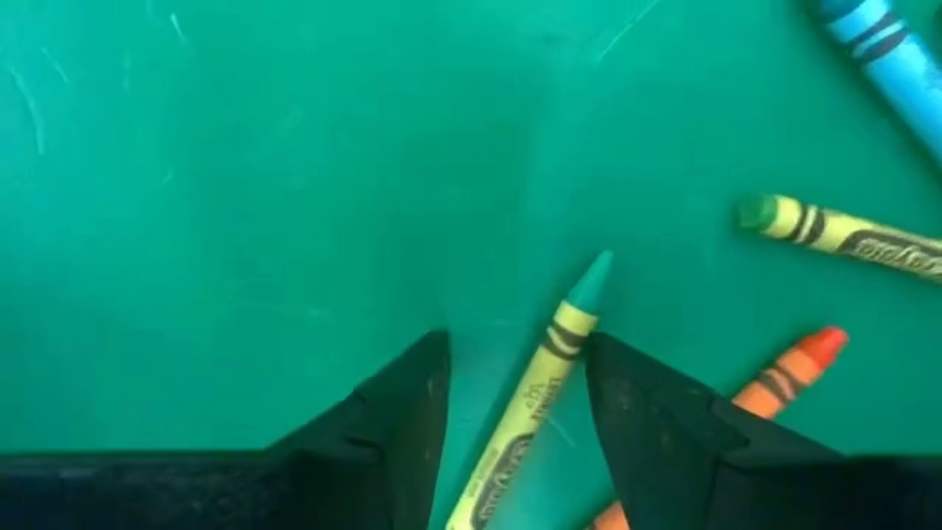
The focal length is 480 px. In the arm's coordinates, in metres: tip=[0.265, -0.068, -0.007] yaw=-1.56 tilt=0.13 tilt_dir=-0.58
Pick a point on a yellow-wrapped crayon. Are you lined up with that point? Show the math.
Yellow-wrapped crayon: at (552, 367)
Where the gripper would land: (519, 352)
Offset right in the picture ~ 0.007 m
Offset up in the picture ~ -0.002 m
Picture right, in the arm's axes = (cos(yaw), sin(yaw)) = (cos(-1.56), sin(-1.56)) = (0.011, -1.000)
Picture up, in the arm's axes = (-sin(yaw), cos(yaw)) = (1.000, 0.011)
Move = offset right * picture right + offset up * picture up = 0.007 * (0.011, -1.000) + (-0.002) * (1.000, 0.011) = (-0.002, -0.007) m
Goal = tip + move = (0.265, -0.068) + (-0.002, -0.007) = (0.263, -0.075) m
Length of the move = sqrt((-0.002)**2 + (-0.007)**2) = 0.007 m
Lined up (within 0.02 m)? 0.007 < 0.02, so yes
